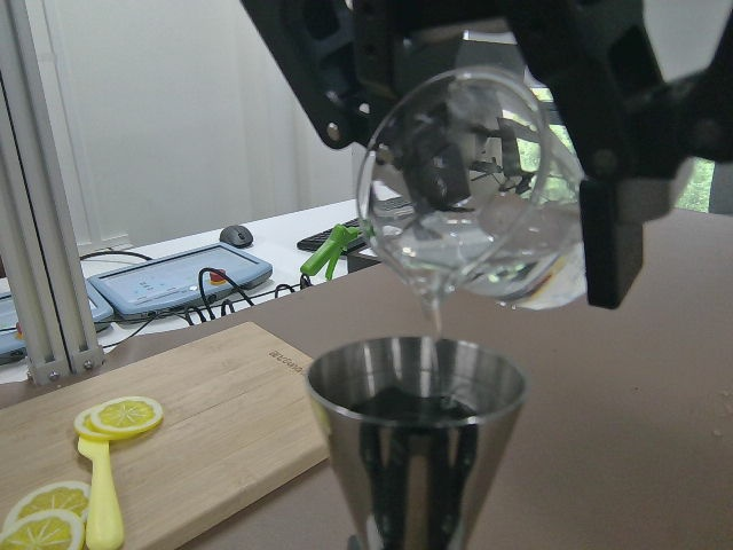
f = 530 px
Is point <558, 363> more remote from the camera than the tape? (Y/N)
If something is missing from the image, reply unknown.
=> unknown
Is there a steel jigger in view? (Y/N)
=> Y
